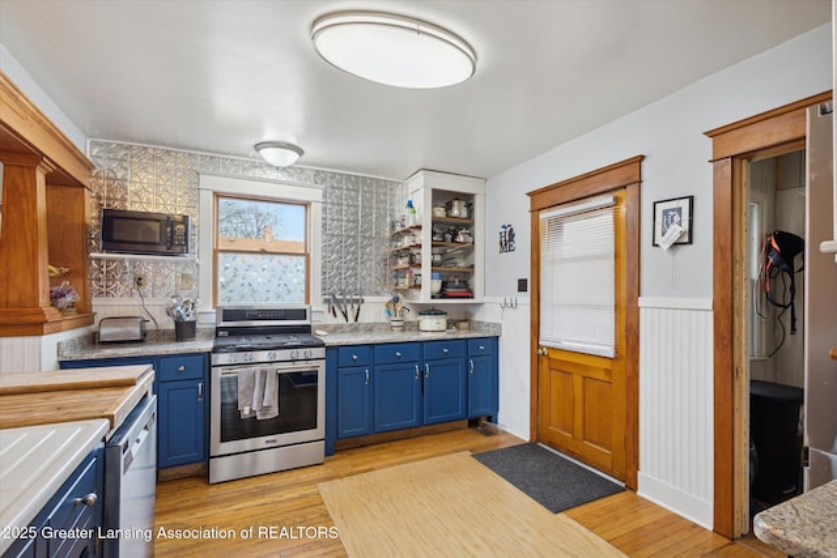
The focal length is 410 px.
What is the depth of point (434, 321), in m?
4.051
